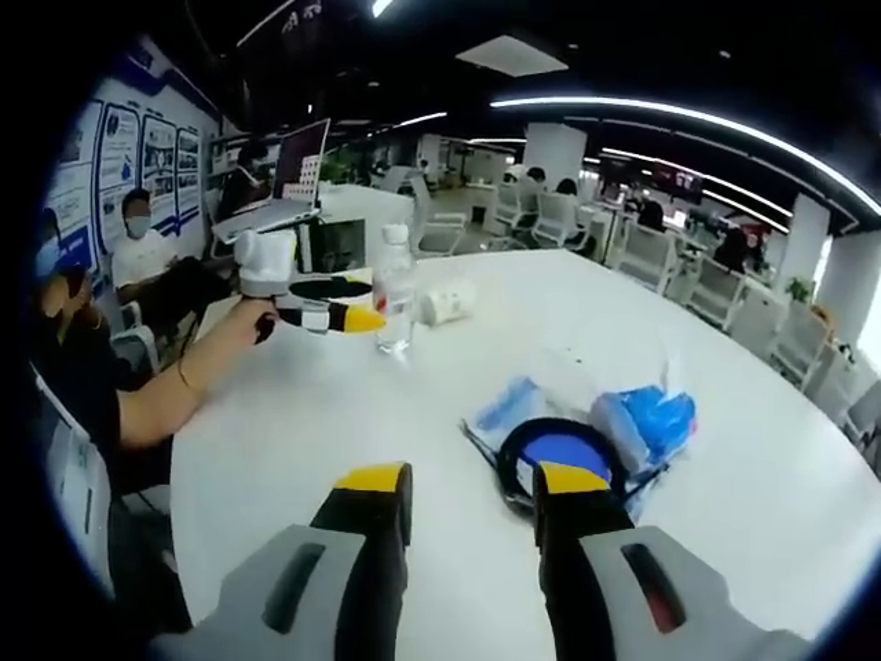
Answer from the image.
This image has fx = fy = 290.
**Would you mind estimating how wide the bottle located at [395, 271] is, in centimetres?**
around 5.4 cm

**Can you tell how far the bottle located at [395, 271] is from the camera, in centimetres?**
around 35.1 cm

